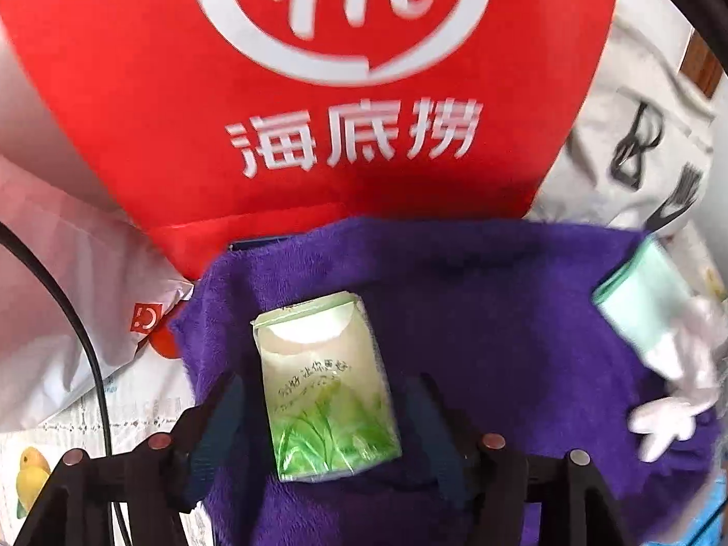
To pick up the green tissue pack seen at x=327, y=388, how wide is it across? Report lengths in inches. 2.1 in, roughly.
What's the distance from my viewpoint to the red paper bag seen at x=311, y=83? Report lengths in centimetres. Estimated at 8.5 cm.
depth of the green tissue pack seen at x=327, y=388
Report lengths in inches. Depth: 5.0 in.
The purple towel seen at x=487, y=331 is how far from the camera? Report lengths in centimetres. Estimated at 15.9 cm.
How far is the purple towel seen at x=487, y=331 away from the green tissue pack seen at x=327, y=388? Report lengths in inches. Roughly 3.8 in.
